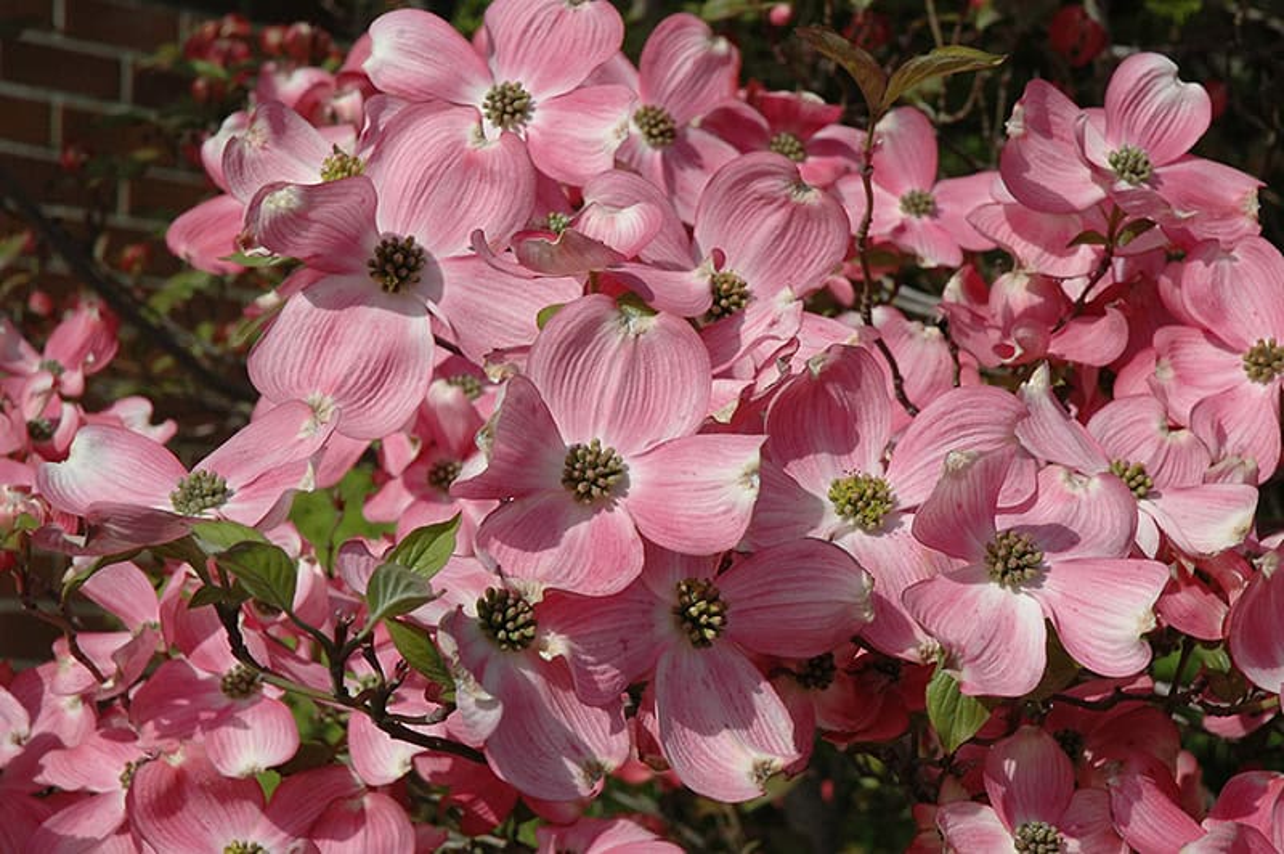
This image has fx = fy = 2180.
Q: Checking: how far is the thin twig @ (869, 270) from the pale pink flower @ (843, 483)? (Unit: millimeters) Answer in a sentence.
A: The estimated distance from the pale pink flower @ (843, 483) to the thin twig @ (869, 270) is 122 mm.
Q: From the camera's viewpoint, is the pale pink flower @ (843, 483) closer in than the thin twig @ (869, 270)? Write 1 for yes and 0 for no.
A: 1
Q: How far is the point at (491, 188) away from the pink dogwood flower @ (715, 652)? (Unit: millimeters) Answer in a sentence.
A: The distance separating the point at (491, 188) and the pink dogwood flower @ (715, 652) is roughly 153 mm.
Q: What distance separates the green leaf @ (936, 69) from the camera? (Unit: millimeters) Answer in a sentence.
A: The camera is separated from the green leaf @ (936, 69) by 636 mm.
Q: How much is the distance from the green leaf @ (936, 69) to the point at (355, 288)? (Unit: millimeters) Answer in a sentence.
A: The actual distance between the green leaf @ (936, 69) and the point at (355, 288) is close to 181 mm.
Q: What's the distance to the point at (491, 188) from the camera position? (Unit: millimeters) Answer in a sentence.
A: The point at (491, 188) lies at roughly 638 mm from the camera.
Q: distance from the point at (735, 296) to the point at (710, 644)? (Unit: millimeters) Answer in a sentence.
A: The distance separating the point at (735, 296) and the point at (710, 644) is roughly 116 mm.
Q: Can you tell how far the pink dogwood flower @ (715, 652) is from the camera? (Unit: millimeters) Answer in a sentence.
A: The photo places the pink dogwood flower @ (715, 652) at a depth of 589 mm.
